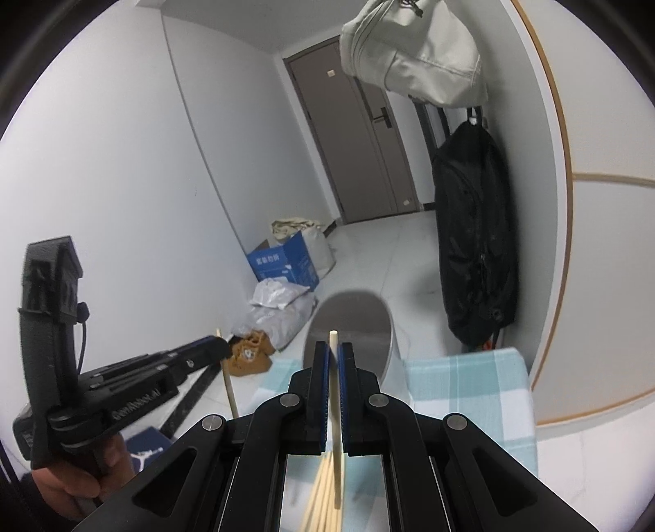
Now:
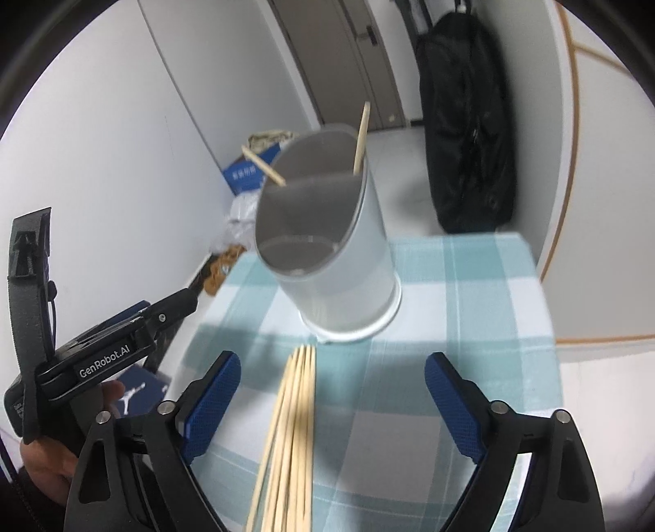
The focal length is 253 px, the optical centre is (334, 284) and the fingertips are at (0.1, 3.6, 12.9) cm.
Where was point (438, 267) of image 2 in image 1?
[444, 385]
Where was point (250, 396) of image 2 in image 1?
[290, 484]
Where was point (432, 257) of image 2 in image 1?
[440, 377]
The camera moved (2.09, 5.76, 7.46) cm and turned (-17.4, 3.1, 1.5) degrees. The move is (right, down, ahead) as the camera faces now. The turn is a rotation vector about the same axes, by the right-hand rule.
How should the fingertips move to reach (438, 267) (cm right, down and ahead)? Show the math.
Match in image 1: (444, 385)
Lens distortion: too large to triangulate
Estimated depth ~ 27.3 cm
Right of the camera ~ 11.9 cm
Down from the camera ~ -2.0 cm
Offset = (right, down, depth) - fingertips = (11.9, -2.0, 27.3) - (0.1, 3.6, 12.9) = (11.8, -5.6, 14.4) cm
Would closing now pinch that exact spot? no
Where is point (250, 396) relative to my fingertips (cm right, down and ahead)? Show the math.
Match in image 1: (290, 484)
Lens distortion: significant, but it mostly cancels in the depth
Corrected for the turn = (290, 484) rotated by (17.4, -3.1, -1.5) degrees = (288, 383)
Parallax in x = 288 - 250 = 38 px
Pixels from centre = 288 - 334 = -46 px
Depth = (focal length * move right - pixels from centre * move ahead) / parallax = (253 * 2.09 - (-46) * 7.46) / 38 = (528.77 - (-343.16)) / 38 = 871.93 / 38 = 22.9 cm
Right of the camera ~ -8.6 cm
Down from the camera ~ 11.5 cm
Offset = (right, down, depth) - fingertips = (-8.6, 11.5, 22.9) - (0.1, 3.6, 12.9) = (-8.7, 7.9, 10.0) cm
Would closing now pinch that exact spot? no
